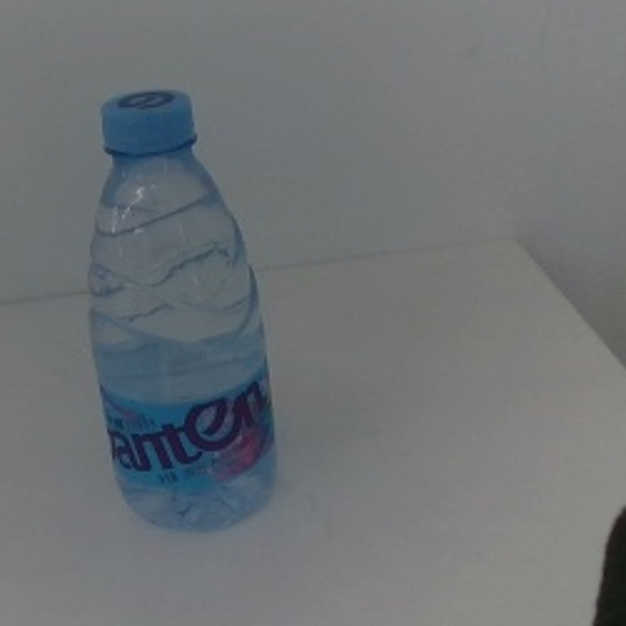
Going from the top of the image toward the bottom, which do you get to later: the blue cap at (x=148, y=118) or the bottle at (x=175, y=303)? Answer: The bottle
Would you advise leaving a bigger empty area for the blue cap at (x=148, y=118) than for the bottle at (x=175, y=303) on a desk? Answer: No
